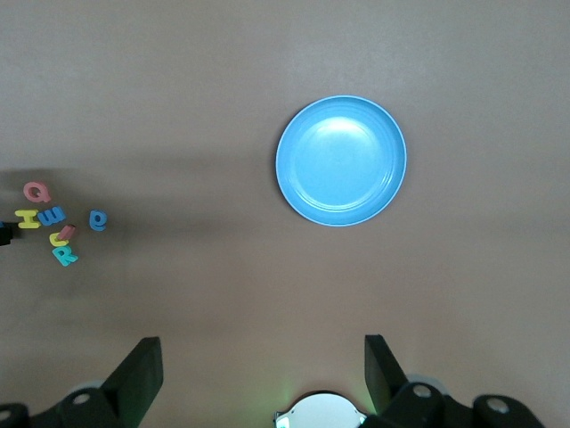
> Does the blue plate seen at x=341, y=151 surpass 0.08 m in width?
Yes
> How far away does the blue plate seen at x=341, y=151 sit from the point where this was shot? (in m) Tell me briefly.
Roughly 0.53 m.
